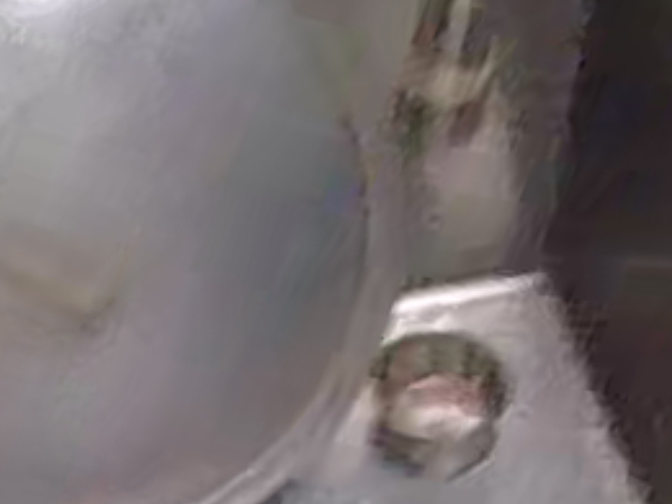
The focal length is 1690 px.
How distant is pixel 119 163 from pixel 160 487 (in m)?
0.172

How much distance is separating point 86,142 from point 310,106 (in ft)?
0.351

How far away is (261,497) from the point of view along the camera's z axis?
86.3cm

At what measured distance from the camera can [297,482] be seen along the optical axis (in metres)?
0.869

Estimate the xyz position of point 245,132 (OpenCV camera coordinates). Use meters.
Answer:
(-0.042, -0.056, 0.793)

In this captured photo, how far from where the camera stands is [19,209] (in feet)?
2.568

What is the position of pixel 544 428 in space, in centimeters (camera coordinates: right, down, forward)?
(11.1, 9.4, 91.6)

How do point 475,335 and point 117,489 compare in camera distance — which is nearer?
point 117,489

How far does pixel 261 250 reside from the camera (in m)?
0.824

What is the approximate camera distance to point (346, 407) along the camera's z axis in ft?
2.925

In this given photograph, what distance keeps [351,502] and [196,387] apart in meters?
0.105

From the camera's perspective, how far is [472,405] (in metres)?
0.919

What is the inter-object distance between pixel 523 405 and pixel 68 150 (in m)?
0.293

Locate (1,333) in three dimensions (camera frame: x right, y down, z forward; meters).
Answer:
(-0.161, 0.039, 0.805)

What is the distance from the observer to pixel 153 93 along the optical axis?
77.7cm

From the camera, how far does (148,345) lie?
2.717 ft

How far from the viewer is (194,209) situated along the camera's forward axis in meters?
0.807

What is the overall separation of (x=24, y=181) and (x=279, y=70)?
0.424ft

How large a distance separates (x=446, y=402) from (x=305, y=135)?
0.192 m
